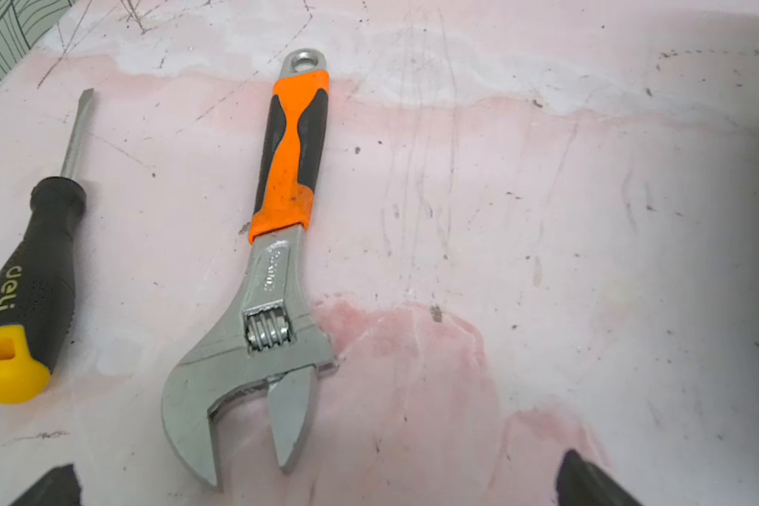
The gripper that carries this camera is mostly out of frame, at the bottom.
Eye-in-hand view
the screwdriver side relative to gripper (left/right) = Left.
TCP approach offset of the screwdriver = 7.6 centimetres.
